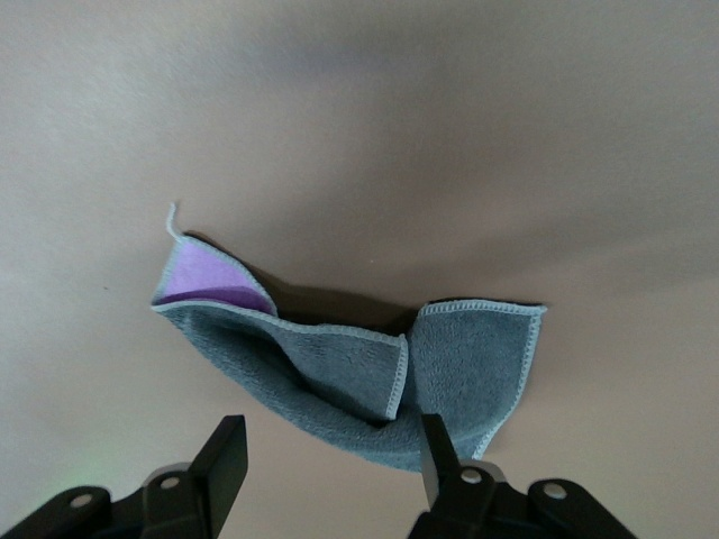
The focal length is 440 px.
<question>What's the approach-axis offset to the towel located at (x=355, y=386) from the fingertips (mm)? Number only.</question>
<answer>78</answer>
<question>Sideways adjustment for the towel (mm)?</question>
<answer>right 8</answer>
